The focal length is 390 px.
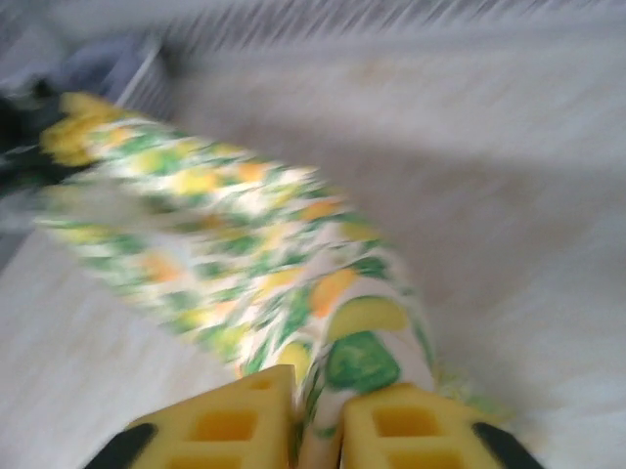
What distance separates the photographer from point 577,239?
0.34 metres

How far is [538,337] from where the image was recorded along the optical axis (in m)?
0.32

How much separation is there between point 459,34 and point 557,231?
0.30 metres

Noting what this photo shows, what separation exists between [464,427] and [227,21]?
0.68 m

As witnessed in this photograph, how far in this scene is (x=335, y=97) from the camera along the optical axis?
1.811ft

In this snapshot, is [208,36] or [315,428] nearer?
[315,428]

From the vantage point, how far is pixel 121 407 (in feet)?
1.45

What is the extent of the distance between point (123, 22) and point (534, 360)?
802 mm

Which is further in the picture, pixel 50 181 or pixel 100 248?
pixel 50 181

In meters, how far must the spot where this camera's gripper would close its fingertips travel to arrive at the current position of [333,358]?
0.02

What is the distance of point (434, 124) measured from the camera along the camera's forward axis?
0.46 meters

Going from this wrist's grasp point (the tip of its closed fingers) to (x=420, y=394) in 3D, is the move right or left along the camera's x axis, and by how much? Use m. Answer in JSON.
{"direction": "right", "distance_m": 0.020}

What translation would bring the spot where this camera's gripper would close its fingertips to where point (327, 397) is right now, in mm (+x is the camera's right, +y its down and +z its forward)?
(2, -4, -18)

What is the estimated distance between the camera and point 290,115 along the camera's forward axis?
56.9cm

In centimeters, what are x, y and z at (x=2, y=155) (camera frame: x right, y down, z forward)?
(-25.4, -6.8, 31.1)

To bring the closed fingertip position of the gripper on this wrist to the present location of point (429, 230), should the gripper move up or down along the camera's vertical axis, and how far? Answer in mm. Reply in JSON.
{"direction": "up", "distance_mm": 44}

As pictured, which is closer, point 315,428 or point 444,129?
point 315,428

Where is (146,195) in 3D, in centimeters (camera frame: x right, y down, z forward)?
(-13.4, -3.4, 30.7)

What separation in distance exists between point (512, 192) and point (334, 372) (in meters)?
0.37

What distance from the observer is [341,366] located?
7.9cm

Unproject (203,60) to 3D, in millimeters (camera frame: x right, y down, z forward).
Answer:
(-200, -327, 700)

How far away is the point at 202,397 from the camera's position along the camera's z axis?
0.239ft

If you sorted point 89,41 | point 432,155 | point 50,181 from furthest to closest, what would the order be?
point 89,41 → point 432,155 → point 50,181

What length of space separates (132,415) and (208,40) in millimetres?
587

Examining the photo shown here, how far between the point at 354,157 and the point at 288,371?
426 mm

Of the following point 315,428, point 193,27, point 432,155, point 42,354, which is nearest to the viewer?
point 315,428

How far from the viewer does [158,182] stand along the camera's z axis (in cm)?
30.7
